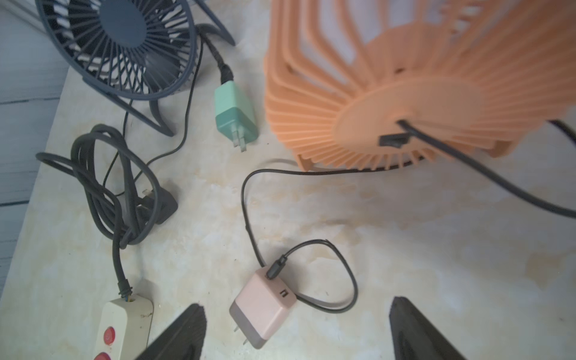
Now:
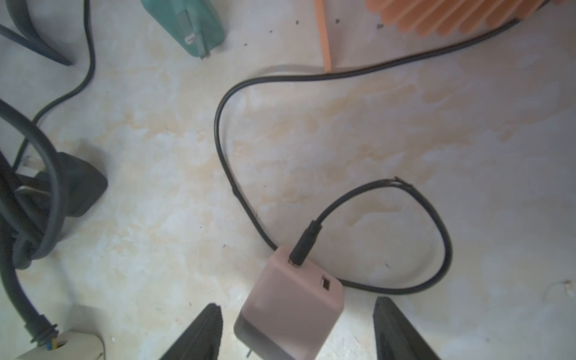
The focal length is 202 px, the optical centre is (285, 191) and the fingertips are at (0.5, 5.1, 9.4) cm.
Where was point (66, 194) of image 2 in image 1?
[158, 210]
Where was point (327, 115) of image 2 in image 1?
[305, 193]
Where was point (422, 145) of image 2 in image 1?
[356, 222]
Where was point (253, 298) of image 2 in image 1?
[242, 294]
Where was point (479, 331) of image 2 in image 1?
[376, 349]
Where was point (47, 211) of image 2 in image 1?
[146, 219]
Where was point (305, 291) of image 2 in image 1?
[269, 295]
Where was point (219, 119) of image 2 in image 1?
[245, 184]
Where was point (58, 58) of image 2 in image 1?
[165, 131]
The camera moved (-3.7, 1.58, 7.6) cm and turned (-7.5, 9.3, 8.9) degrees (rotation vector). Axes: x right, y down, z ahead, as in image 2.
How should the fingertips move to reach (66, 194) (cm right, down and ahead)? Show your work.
In image 1: (158, 210)
Lens distortion: small
Corrected for the turn = (158, 210) rotated by (7.5, -9.3, -8.9) degrees = (112, 209)
Shift in x = 112 − 66 = 46 px
Pixels from centre = 112 − 285 = -173 px
Depth = (focal length × move right − pixels from centre × move ahead) ÷ shift = (202 × (-3.7) − (-173) × 7.6) ÷ 46 = (-747.4 − (-1314.8)) ÷ 46 = 567.4 ÷ 46 = 12.3 cm
Right of the camera = (x − centre x) × depth ÷ focal length = (66 − 285) × 12.3 ÷ 202 = -13.3 cm
Down from the camera = (y − centre y) × depth ÷ focal length = (194 − 191) × 12.3 ÷ 202 = 0.2 cm
Offset = (right, down, depth) − fingertips = (-13.3, 0.2, 12.3) − (0.5, 5.1, 9.4) = (-13.8, -4.9, 2.9) cm
Between the fingers? no
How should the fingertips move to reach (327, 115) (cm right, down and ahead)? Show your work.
In image 1: (305, 193)
Lens distortion: small
Corrected for the turn = (305, 193) rotated by (7.5, -9.3, -8.9) degrees = (270, 166)
Shift in x = 270 − 327 = -57 px
Pixels from centre = 270 − 285 = -15 px
Depth = (focal length × move right − pixels from centre × move ahead) ÷ shift = (202 × (-3.7) − (-15) × 7.6) ÷ (-57) = (-747.4 − (-114)) ÷ (-57) = -633.4 ÷ (-57) = 11.1 cm
Right of the camera ≈ 2.3 cm
Down from the camera ≈ -3.9 cm
Offset = (right, down, depth) − fingertips = (2.3, -3.9, 11.1) − (0.5, 5.1, 9.4) = (1.8, -9.0, 1.7) cm
Between the fingers? no
